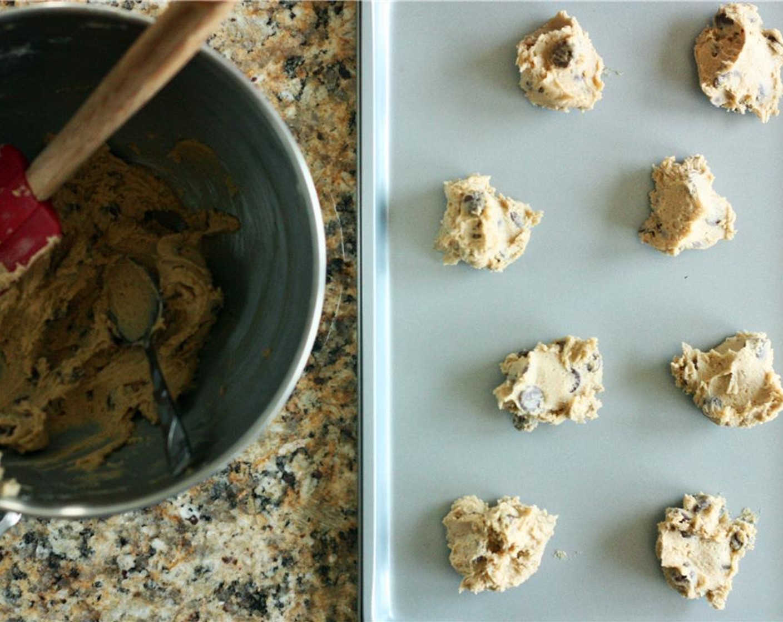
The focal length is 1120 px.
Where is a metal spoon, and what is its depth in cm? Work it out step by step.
Position in the image: (139, 331)
Endpoints: (120, 259), (183, 470)
Apparent span = √((183 − 120)² + (470 − 259)²) = 220 px
Actual span ≈ 14.5 cm
Depth = focal length × actual span ÷ apparent span = 1120 × 14.5 ÷ 220 = 73.8 cm
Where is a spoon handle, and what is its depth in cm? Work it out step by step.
Position in the image: (169, 419)
Endpoints: (149, 345), (183, 470)
Apparent span = √((183 − 149)² + (470 − 345)²) = 130 px
Actual span ≈ 8.2 cm
Depth = focal length × actual span ÷ apparent span = 1120 × 8.2 ÷ 130 = 70.6 cm
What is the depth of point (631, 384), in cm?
82.5
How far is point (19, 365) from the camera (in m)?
0.729
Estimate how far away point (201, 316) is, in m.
0.734
